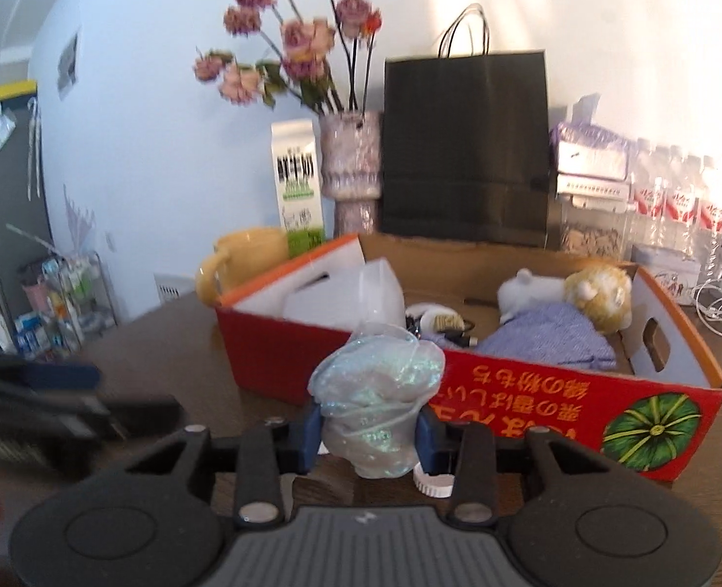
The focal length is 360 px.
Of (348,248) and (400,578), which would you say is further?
(348,248)

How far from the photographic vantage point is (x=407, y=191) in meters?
0.548

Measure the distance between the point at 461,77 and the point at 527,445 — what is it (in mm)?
522

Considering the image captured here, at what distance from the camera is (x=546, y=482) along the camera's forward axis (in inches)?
2.30

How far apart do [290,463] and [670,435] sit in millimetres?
190

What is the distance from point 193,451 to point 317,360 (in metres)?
0.144

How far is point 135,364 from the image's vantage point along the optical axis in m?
0.313

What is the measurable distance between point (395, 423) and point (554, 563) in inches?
3.17

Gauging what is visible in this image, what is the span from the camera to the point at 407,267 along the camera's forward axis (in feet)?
1.363

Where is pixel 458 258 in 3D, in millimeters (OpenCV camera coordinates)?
(105, -39, 384)

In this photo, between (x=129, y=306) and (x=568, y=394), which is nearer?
(x=568, y=394)

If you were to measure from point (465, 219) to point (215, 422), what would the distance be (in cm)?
43.2

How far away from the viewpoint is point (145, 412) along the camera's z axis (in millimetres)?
118

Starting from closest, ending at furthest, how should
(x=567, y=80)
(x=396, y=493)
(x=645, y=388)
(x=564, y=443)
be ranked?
(x=564, y=443)
(x=645, y=388)
(x=396, y=493)
(x=567, y=80)

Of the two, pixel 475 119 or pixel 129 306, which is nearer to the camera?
pixel 475 119

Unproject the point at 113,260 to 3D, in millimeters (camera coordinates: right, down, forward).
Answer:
(-1088, -166, 1338)

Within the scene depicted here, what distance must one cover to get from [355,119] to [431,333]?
15.87 inches

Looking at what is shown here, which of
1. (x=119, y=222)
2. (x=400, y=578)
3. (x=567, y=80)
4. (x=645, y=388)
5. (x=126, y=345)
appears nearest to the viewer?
(x=400, y=578)

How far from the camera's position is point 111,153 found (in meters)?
1.116

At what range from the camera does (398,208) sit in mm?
564

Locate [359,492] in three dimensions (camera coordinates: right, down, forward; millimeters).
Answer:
(-1, 105, 173)

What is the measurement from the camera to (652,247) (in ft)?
1.321

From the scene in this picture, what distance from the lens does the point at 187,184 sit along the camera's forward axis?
3.109ft
